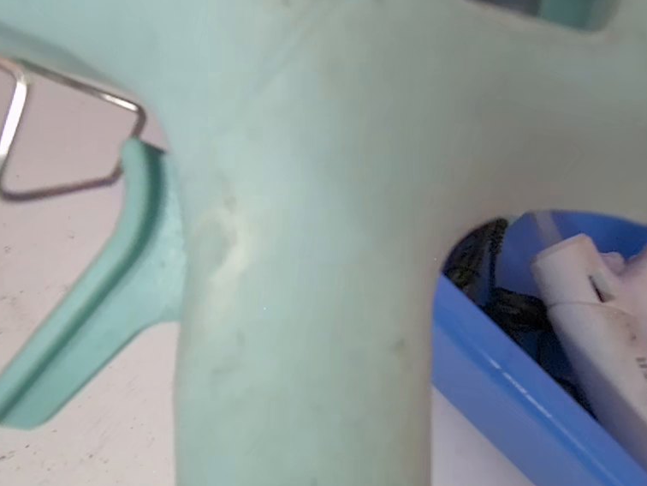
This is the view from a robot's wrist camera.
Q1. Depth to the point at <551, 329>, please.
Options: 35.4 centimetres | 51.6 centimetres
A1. 35.4 centimetres

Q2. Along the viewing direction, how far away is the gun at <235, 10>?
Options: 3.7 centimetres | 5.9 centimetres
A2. 5.9 centimetres

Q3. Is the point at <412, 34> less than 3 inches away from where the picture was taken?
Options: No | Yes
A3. Yes

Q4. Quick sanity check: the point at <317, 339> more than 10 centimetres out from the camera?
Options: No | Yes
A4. No

